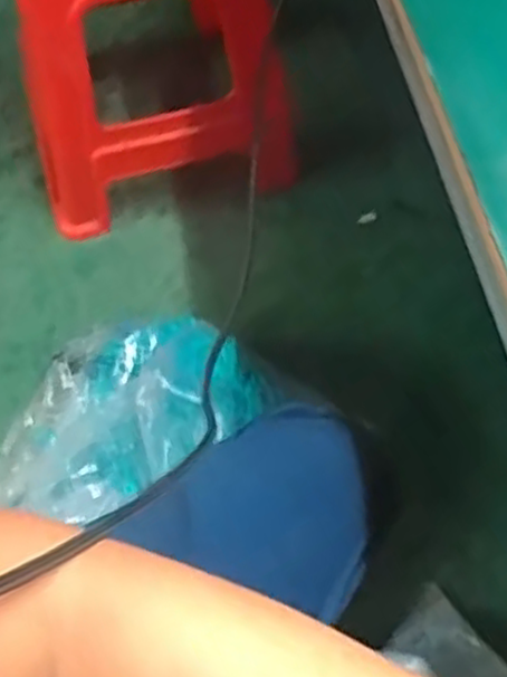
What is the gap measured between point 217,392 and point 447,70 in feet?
1.961

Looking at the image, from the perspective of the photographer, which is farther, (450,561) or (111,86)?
(111,86)

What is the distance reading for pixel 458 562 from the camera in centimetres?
108.6

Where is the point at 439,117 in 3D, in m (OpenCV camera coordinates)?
(0.096, -0.114, 0.422)

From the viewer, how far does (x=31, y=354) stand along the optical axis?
4.085 feet

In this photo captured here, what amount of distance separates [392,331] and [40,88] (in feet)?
1.858

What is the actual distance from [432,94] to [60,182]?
81.6 cm

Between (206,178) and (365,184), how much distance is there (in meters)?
0.255

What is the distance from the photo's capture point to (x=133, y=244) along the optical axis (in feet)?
4.109

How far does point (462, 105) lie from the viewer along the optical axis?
417 mm

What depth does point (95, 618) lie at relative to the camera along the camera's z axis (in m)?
0.283

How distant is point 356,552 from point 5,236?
81.9 centimetres

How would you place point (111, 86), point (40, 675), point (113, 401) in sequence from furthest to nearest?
point (111, 86) → point (113, 401) → point (40, 675)

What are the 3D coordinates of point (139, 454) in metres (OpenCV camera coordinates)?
(-0.123, 0.123, 0.898)

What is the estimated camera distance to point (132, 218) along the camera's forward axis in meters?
1.208

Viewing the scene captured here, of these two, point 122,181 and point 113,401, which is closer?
point 113,401

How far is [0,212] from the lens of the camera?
1.213 metres

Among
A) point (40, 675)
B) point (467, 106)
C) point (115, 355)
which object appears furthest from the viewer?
point (115, 355)

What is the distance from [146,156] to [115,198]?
0.085m

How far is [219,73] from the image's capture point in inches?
55.07

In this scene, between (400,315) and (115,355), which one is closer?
(115,355)

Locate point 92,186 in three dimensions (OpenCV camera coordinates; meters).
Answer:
(-0.228, -0.215, 1.147)

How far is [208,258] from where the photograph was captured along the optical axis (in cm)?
131.5
